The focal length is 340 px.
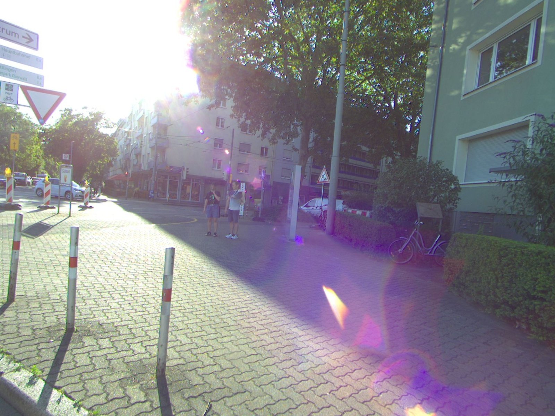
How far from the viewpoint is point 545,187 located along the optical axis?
197 inches

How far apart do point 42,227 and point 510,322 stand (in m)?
10.7

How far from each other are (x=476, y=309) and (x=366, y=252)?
4.27 metres

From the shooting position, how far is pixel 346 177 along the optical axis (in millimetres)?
61641

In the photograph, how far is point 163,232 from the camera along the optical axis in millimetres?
10606

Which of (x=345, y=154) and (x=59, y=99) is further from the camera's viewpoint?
(x=345, y=154)

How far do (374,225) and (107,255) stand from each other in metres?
6.42

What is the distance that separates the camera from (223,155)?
46588 mm

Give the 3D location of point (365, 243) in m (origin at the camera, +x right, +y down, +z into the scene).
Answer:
(2.44, 0.96, 9.64)

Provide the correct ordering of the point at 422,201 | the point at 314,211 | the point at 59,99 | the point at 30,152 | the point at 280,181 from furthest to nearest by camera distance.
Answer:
1. the point at 30,152
2. the point at 280,181
3. the point at 314,211
4. the point at 422,201
5. the point at 59,99

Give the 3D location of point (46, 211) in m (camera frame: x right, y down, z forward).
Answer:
(-10.16, 0.14, 14.62)

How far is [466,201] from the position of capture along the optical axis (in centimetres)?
1126

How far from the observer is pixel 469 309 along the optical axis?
5.27m

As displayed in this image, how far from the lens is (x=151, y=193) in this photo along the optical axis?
39457mm

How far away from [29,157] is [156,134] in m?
46.4

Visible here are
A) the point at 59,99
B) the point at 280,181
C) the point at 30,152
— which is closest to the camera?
the point at 59,99

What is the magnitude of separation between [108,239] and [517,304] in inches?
326

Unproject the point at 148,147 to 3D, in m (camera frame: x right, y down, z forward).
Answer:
(-17.84, -8.01, 46.60)

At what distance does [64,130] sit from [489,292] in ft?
148

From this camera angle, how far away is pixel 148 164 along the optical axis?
4416cm

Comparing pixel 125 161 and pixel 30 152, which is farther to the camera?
pixel 30 152

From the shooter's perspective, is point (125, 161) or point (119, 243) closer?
point (119, 243)

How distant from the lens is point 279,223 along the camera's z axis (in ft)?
66.3
